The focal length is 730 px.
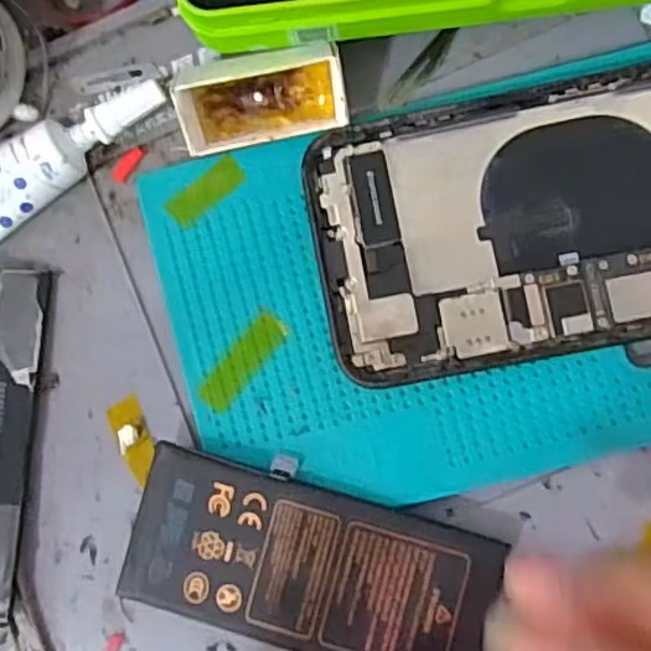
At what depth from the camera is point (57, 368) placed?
0.223 m

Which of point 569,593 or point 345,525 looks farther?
point 345,525

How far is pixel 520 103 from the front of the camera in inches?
8.18

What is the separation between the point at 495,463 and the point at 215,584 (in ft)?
0.277

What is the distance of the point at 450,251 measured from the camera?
20.8 cm

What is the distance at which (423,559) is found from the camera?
20.1 cm

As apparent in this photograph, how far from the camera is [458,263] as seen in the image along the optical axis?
207mm

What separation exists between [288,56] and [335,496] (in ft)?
0.410

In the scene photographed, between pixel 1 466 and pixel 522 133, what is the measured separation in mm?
179

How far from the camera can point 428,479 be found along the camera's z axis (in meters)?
0.206

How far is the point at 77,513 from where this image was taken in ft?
0.715

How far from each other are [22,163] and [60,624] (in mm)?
134

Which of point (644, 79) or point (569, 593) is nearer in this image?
point (569, 593)

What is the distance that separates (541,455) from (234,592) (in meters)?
0.093

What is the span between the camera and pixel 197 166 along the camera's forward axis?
217 mm

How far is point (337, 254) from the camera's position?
20.8 centimetres

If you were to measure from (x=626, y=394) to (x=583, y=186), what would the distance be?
0.195ft

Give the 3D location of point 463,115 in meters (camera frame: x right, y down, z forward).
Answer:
(0.040, -0.060, 0.209)

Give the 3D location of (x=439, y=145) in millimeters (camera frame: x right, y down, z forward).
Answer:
(33, -52, 211)

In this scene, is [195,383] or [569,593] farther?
[195,383]

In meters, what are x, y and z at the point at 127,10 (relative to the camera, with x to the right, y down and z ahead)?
(-0.063, -0.101, 0.231)
